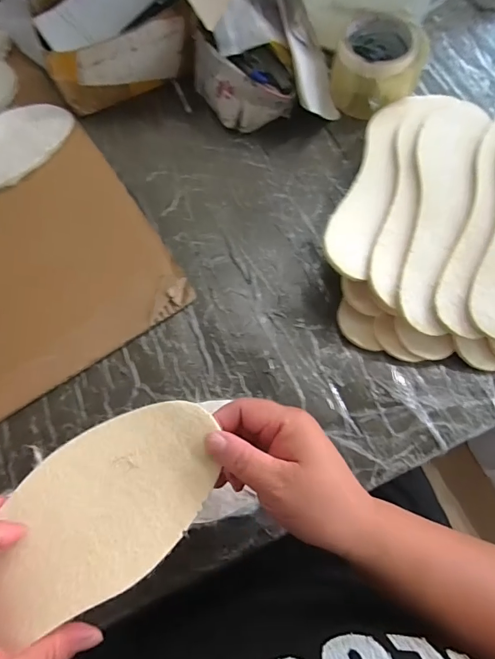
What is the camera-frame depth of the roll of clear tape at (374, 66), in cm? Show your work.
Edge pixels: (366, 14), (366, 120)
Real span across the view ≈ 12.8 cm
Span in the image = 120 − 14 = 106 px
Focal length ≈ 410 px
Distance = focal length × real span ÷ span in the image = 410 × 12.8 ÷ 106 = 49.5 cm
